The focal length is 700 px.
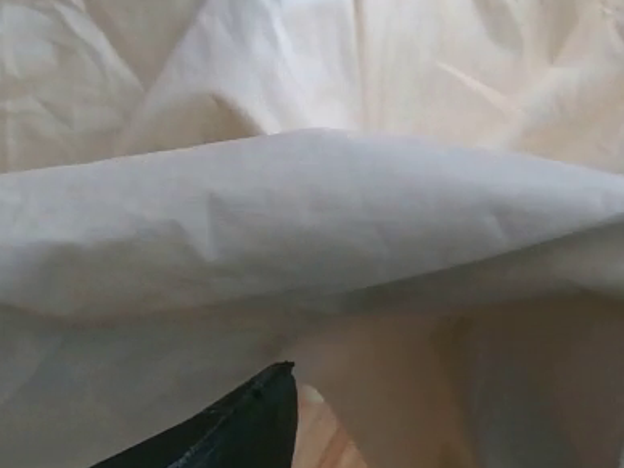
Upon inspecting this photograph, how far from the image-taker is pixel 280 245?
106 millimetres

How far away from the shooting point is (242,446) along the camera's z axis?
0.11 metres

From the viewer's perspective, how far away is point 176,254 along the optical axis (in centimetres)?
11.2

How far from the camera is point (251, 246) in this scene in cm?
10.7

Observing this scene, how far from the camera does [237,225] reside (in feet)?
0.35

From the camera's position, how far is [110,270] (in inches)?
4.58

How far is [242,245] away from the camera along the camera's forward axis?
0.354ft
